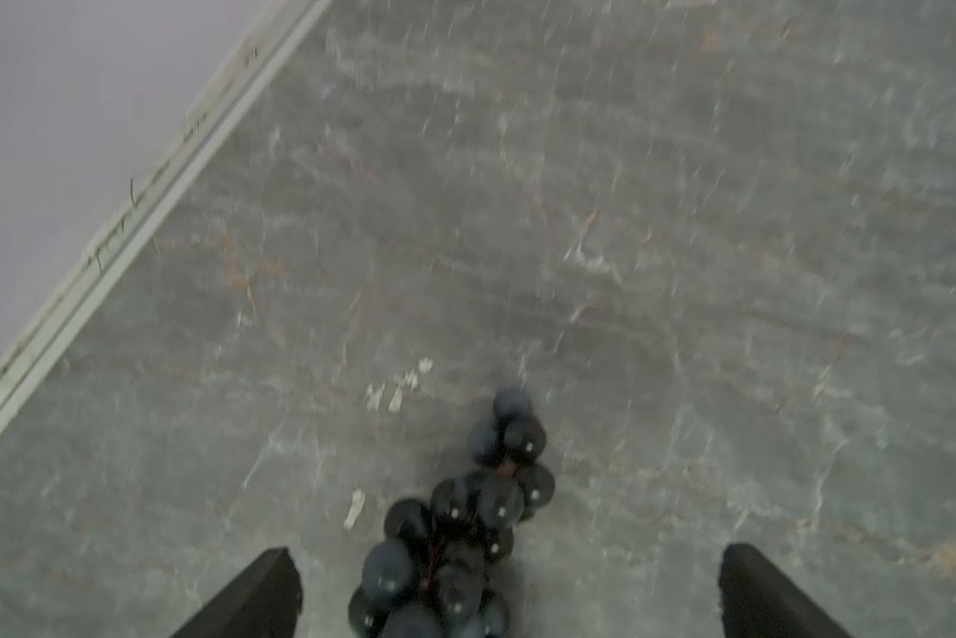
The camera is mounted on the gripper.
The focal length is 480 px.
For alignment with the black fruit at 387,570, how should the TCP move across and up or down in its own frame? Shift 3.5 cm left and 5.8 cm down.
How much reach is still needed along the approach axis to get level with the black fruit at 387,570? 4.5 cm more.
